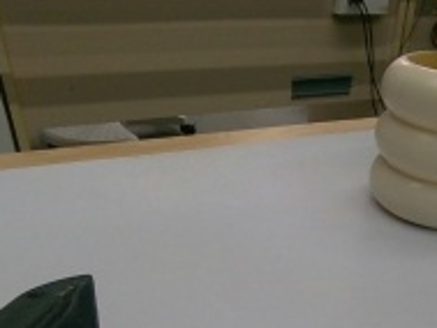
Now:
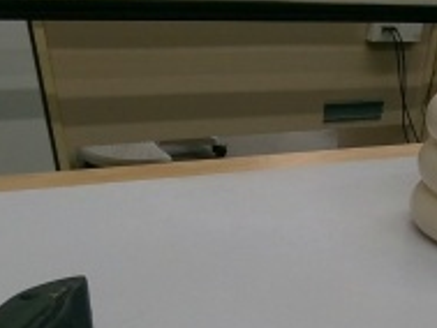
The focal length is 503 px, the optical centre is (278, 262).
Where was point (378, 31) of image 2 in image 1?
[344, 3]
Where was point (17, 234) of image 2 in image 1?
out of view
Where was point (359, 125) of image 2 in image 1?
[328, 101]
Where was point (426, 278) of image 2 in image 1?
[385, 253]
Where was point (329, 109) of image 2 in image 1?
[297, 85]
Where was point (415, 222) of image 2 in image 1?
[374, 197]
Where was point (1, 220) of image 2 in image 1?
out of view
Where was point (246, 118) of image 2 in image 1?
[213, 96]
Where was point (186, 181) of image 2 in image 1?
[141, 160]
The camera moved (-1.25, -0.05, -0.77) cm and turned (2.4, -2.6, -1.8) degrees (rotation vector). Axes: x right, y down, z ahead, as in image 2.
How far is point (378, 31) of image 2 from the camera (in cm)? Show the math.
Match in image 1: (344, 3)
Lens distortion: small
With the camera's turn undone = (344, 3) rotated by (-2.4, 2.6, 1.8) degrees = (373, 30)
Shift in x = 373 − 378 = -5 px, too small to triangulate
Depth ≈ 150.0 cm
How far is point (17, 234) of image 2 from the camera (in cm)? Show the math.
Match in image 1: out of view, so can't triangulate
Depth ≈ 33.5 cm
